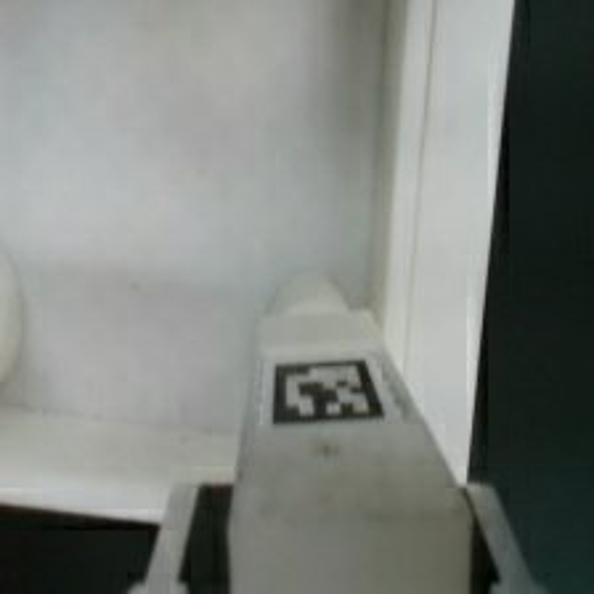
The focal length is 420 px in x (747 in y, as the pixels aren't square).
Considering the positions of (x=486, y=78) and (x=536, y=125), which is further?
(x=536, y=125)

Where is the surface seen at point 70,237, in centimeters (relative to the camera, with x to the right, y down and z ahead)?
(-7.9, -1.1, 14.3)

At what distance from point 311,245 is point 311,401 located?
2.80 inches

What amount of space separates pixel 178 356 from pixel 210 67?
57 mm

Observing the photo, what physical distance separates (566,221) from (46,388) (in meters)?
0.18

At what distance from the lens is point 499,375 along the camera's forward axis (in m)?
0.15

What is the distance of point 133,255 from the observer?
144 mm

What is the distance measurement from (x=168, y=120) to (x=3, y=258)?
0.06 metres

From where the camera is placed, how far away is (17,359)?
0.15 meters

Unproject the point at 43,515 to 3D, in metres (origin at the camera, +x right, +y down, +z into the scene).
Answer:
(-0.095, 0.046, 0.155)

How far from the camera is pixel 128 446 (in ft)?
0.47

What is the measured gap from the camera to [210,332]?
0.15m

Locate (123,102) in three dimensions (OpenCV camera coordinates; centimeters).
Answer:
(-5.9, -3.5, 13.9)

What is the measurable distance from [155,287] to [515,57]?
12.9cm

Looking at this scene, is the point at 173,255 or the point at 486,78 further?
the point at 173,255

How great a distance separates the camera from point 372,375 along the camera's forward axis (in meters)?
0.08

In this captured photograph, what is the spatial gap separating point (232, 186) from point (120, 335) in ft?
0.16

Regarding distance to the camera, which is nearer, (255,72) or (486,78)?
(486,78)

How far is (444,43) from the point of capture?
0.11 m

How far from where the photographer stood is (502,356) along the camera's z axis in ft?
0.49

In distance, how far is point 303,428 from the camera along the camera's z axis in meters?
0.07
